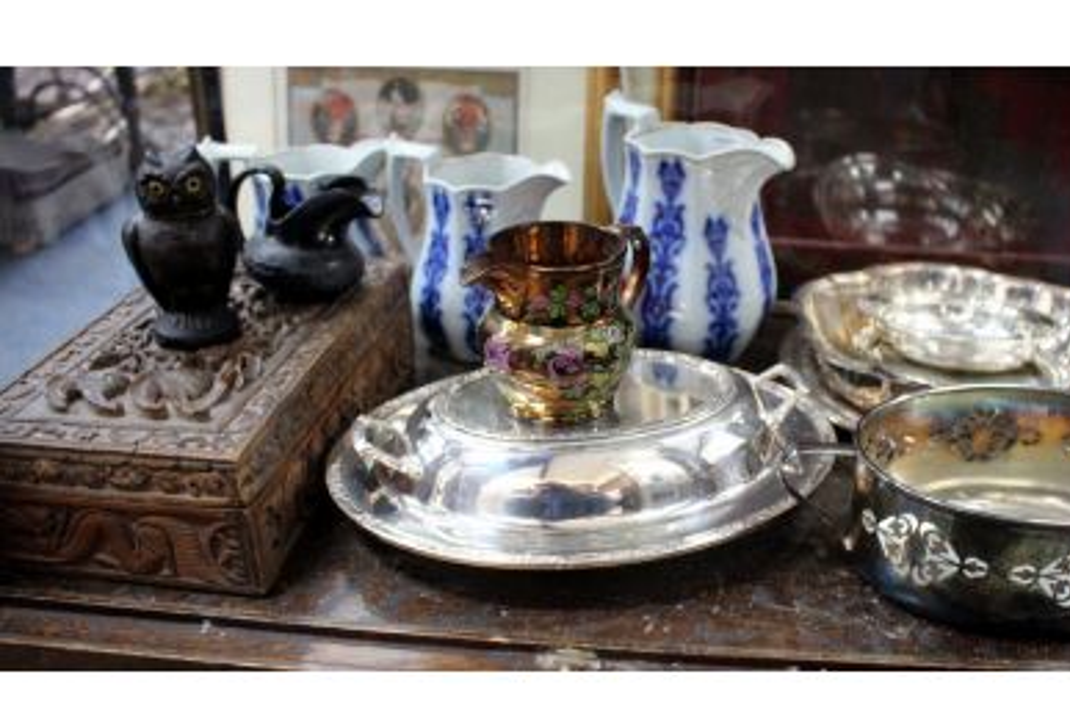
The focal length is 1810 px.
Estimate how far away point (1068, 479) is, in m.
1.110
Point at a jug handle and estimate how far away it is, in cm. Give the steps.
Pixel: (615, 139)
Endpoints: (612, 211), (629, 100)
Span in the image = √((629 − 612)² + (211 − 100)²) = 112 px
Actual span ≈ 8.0 cm
Distance = focal length × actual span / span in the image = 1810 × 8.0 / 112 = 129.3 cm
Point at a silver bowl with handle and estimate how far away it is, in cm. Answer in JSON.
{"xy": [1032, 507], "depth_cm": 110.3}
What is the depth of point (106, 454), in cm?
98.6
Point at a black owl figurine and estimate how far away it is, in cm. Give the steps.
Pixel: (183, 250)
Endpoints: (170, 156), (200, 346)
Span in the image = √((200 − 170)² + (346 − 156)²) = 192 px
Actual span ≈ 11.5 cm
Distance = focal length × actual span / span in the image = 1810 × 11.5 / 192 = 108.4 cm
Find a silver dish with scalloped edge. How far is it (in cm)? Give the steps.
Pixel: (587, 471)
Endpoints: (333, 487), (830, 438)
Span in the image = √((830 − 333)² + (487 − 438)²) = 499 px
Actual span ≈ 29.1 cm
Distance = focal length × actual span / span in the image = 1810 × 29.1 / 499 = 105.6 cm
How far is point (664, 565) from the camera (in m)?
1.044
